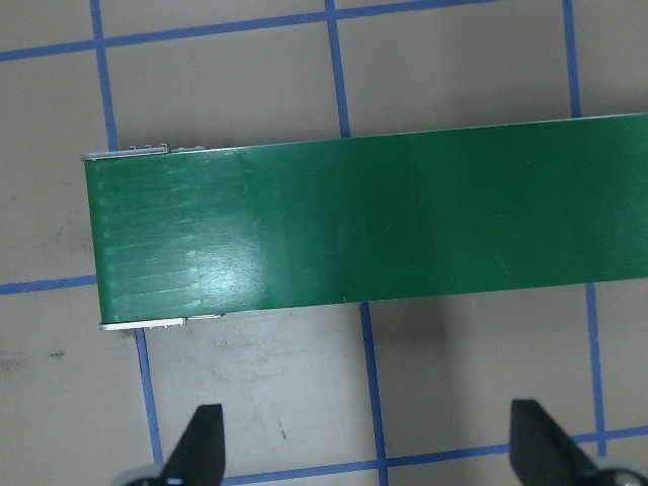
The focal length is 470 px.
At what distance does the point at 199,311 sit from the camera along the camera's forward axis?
42.8 centimetres

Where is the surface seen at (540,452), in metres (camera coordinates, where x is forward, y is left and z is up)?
(0.124, -0.056, -0.057)

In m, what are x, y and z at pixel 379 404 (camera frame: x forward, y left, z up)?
(0.507, -0.053, -0.178)

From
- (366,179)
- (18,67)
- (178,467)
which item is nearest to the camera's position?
(178,467)

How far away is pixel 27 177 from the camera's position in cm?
49.2

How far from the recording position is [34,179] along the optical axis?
1.614 ft

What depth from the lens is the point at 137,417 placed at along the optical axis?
506 mm

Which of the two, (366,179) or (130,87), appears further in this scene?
(130,87)

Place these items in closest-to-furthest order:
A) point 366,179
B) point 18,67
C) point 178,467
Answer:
point 178,467 < point 366,179 < point 18,67

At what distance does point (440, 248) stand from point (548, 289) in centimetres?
15.9

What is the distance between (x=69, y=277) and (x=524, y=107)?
515 mm

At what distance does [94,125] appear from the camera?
19.27 inches

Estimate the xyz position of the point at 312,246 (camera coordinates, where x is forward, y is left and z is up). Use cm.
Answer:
(42.7, 1.6, -0.6)

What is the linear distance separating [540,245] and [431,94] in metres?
0.189

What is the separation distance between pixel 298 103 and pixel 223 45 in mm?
98

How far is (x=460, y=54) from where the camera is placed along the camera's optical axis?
0.488 m

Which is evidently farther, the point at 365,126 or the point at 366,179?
the point at 365,126

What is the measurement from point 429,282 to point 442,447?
0.678 ft

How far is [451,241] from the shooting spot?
1.401 feet

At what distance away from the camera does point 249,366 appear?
0.504 metres

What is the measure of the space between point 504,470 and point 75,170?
1.850 feet

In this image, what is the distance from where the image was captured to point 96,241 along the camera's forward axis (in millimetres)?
426
